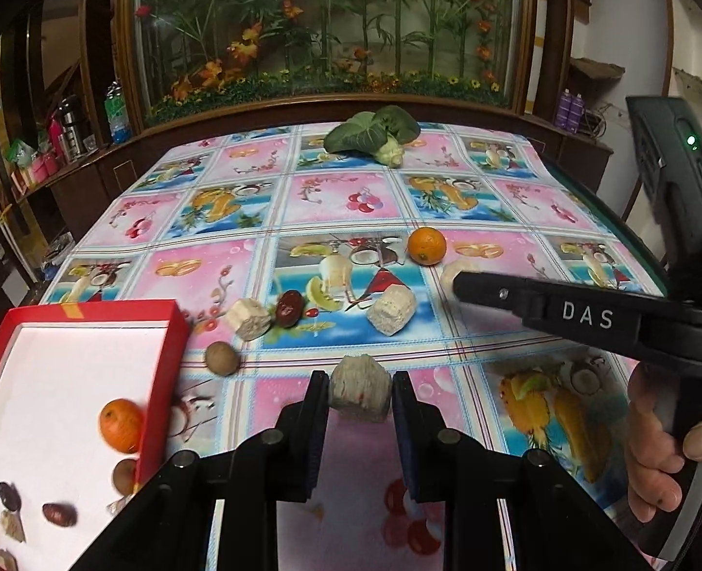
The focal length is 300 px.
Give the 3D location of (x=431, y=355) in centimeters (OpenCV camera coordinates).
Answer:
(5.2, 4.5, 18.6)

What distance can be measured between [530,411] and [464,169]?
1.251 feet

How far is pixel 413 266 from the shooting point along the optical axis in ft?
0.815

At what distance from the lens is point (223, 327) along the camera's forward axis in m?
0.204

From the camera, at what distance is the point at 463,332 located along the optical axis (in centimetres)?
19.9

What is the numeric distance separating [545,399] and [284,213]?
29.5cm

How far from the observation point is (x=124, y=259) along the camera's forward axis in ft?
0.881

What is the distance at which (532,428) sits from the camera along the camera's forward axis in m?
0.143

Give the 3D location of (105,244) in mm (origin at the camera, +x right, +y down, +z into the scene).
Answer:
(-314, -58, 286)

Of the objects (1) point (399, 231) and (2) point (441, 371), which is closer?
(2) point (441, 371)

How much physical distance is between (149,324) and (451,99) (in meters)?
1.386

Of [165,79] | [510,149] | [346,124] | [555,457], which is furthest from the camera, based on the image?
[165,79]

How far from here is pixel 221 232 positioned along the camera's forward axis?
0.290 metres

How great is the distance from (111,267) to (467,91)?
143.6 centimetres

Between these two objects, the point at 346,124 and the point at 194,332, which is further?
the point at 346,124

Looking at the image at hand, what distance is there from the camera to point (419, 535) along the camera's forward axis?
0.347 feet

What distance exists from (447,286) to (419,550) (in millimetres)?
185

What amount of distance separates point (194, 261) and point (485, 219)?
0.308 m

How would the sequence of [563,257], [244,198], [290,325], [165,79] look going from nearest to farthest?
1. [290,325]
2. [563,257]
3. [244,198]
4. [165,79]

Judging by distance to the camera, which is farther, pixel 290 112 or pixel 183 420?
pixel 290 112

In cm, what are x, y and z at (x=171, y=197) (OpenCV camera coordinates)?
(-26.1, -13.1, 36.8)

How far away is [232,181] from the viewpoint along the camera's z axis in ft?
1.281

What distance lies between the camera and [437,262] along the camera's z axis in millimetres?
239
